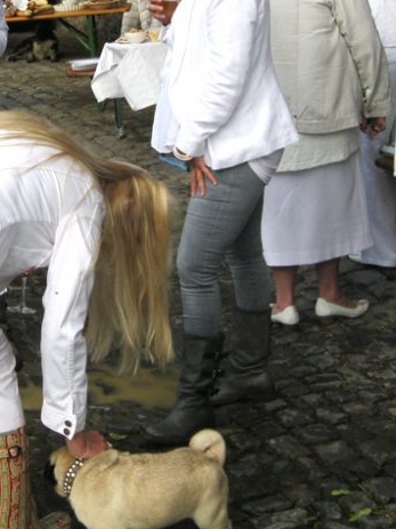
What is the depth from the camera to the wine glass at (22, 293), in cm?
515.2
